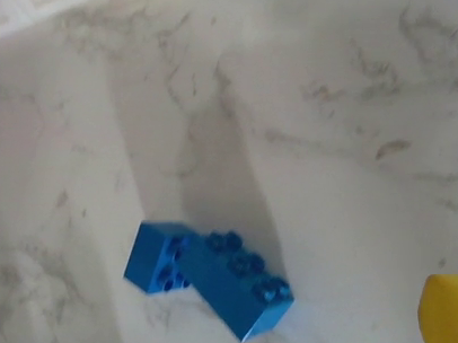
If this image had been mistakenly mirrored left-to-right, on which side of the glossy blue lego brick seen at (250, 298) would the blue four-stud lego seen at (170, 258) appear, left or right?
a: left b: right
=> b
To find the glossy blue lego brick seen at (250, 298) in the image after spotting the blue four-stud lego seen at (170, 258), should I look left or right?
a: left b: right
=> b
